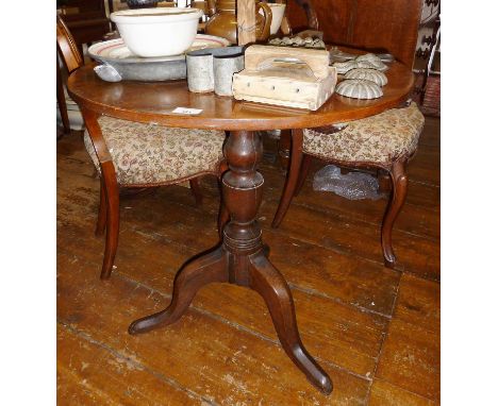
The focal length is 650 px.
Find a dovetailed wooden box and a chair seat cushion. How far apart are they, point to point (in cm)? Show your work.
Dovetailed wooden box: at (285, 77), depth ≈ 141.0 cm
Chair seat cushion: at (156, 151), depth ≈ 187.6 cm
Gap across the image ≈ 36.5 cm
Depth gap = 187.6 - 141.0 = 46.6 cm
Straight-line distance = √(gap across the image² + depth gap²) = √(36.5² + 46.6²) = 59.2 cm
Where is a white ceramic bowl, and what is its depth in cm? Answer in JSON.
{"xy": [158, 30], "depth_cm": 147.7}
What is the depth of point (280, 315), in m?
1.731
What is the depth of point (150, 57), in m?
1.541
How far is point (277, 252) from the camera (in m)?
2.275
